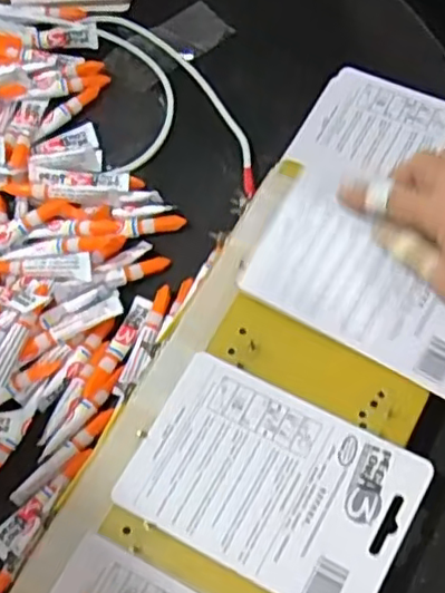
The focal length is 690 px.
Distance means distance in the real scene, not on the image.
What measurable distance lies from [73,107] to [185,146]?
0.100 meters

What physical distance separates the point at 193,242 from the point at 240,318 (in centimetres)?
9.6

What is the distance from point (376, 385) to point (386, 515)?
3.21 inches

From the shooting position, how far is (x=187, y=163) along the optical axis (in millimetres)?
569

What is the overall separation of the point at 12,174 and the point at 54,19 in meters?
0.178

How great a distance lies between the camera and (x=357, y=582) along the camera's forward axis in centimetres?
37.2

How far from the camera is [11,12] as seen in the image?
651 mm

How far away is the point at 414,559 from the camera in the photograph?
409 millimetres

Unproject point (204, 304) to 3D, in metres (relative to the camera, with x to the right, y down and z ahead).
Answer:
(-0.012, 0.007, 0.462)

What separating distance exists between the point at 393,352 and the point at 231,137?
0.776ft

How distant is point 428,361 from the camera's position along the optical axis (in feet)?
1.409

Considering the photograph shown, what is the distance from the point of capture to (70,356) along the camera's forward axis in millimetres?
481

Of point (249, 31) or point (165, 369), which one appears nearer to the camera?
point (165, 369)

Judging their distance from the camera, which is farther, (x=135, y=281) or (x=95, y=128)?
(x=95, y=128)

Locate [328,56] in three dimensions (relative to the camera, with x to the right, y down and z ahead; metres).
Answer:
(0.093, -0.206, 0.630)

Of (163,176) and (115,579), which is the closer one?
(115,579)

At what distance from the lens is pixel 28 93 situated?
1.965ft

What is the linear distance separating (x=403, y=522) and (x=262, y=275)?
0.593 feet

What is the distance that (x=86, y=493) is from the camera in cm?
40.7

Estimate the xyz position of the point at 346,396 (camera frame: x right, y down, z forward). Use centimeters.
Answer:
(7.8, 6.4, 42.7)

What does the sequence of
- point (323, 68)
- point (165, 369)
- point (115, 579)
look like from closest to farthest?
point (115, 579) → point (165, 369) → point (323, 68)

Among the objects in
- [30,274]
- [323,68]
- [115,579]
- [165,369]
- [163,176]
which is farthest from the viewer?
[323,68]

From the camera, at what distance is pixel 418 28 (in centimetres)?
63.8
